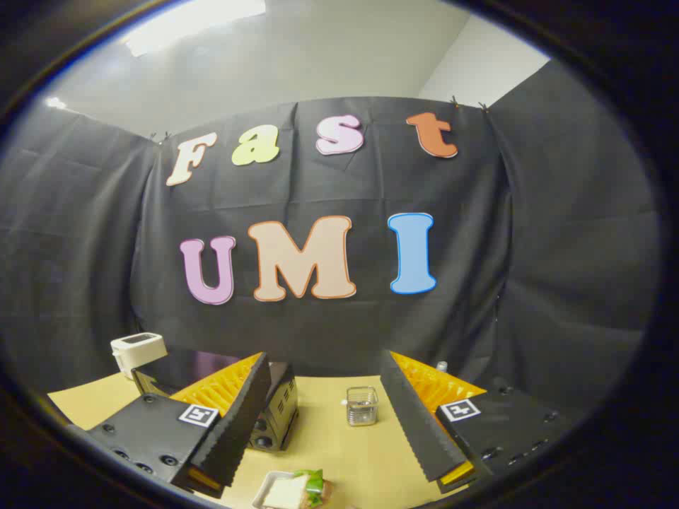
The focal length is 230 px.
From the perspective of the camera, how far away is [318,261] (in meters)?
0.760

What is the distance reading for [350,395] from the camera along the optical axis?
47.3 cm

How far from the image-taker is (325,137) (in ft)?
2.672

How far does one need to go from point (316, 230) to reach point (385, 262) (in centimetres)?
25.7

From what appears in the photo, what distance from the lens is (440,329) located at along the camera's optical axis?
71.7cm

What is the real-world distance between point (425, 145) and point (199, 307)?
3.838 feet

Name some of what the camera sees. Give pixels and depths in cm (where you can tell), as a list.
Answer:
- toaster oven [273, 413]: 31.6 cm
- glass jar [361, 406]
- table [358, 453]

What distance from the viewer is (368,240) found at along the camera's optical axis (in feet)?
2.484

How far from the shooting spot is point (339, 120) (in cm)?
81.7

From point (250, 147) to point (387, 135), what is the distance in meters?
0.566

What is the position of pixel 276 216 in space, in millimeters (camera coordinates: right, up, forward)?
(-219, 155, 788)

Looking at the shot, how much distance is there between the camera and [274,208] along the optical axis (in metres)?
0.792

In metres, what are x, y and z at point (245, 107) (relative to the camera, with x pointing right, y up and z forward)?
(-0.469, 0.890, 0.892)

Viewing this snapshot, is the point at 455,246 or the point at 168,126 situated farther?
the point at 168,126

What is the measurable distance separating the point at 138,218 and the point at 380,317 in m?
1.256

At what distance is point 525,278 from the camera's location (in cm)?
64.4

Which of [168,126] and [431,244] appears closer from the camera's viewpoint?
[431,244]

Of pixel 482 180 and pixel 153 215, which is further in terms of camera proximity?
pixel 153 215
